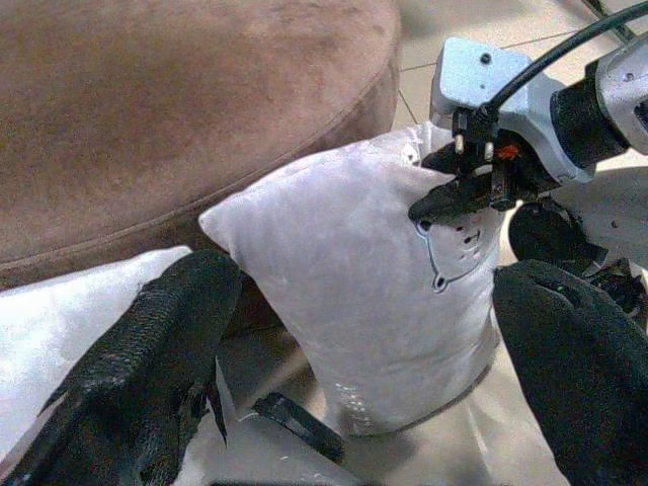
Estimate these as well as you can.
**Question:** In this image, which is closer: the spot at [244, 84] or the spot at [94, 281]? Tell me briefly.
**Answer:** The spot at [94, 281] sits closer.

**Question:** In this image, which is closer: the spot at [347, 430] or the spot at [321, 37]? Tell me briefly.
**Answer:** The spot at [321, 37] sits closer.

**Question:** For this image, determine the depth of the spot at [244, 185]. Tell me briefly.
**Answer:** I'd estimate 319 mm.

**Question:** For this image, determine the depth of the spot at [312, 108]. Tell me briefly.
**Answer:** Maybe 338 mm.

**Question:** Is the spot at [162, 136] less than 600 mm from the camera?
**Answer:** yep

